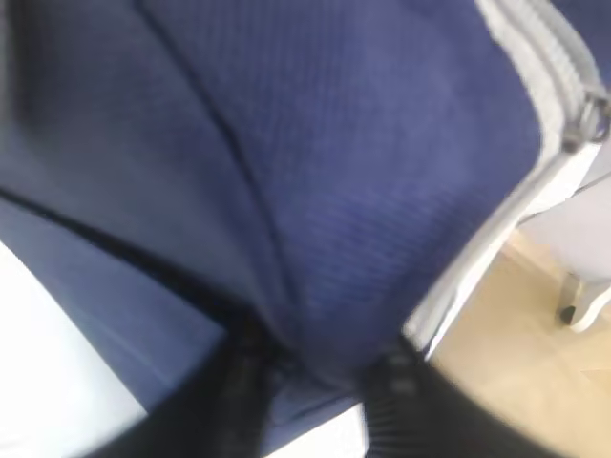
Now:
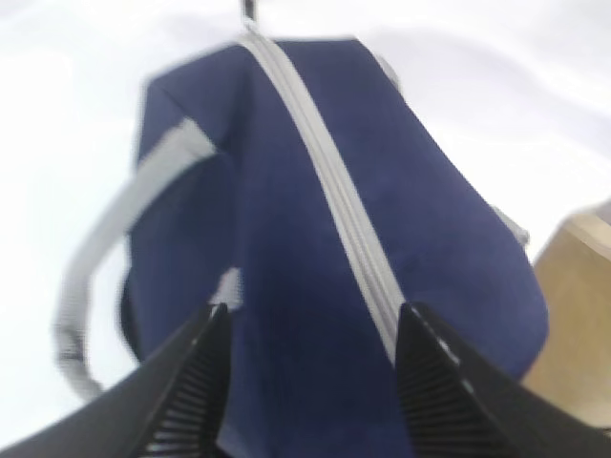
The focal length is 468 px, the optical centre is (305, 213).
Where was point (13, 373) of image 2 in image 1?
out of view
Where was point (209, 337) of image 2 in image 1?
on the gripper
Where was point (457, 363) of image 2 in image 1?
on the gripper
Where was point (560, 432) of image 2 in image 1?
on the gripper
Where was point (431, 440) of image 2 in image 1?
on the gripper
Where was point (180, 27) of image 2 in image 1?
out of view
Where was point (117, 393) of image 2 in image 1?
on the gripper
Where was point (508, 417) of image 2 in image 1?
on the gripper
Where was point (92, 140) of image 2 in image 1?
out of view
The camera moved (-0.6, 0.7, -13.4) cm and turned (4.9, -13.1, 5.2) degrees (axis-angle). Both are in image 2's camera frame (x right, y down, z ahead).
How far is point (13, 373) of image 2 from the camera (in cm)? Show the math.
Match in image 1: out of view, so can't triangulate
Depth ≈ 35.1 cm
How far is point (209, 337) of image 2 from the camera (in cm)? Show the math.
Match in image 1: it moves with the camera, so can't triangulate
Depth ≈ 9.8 cm
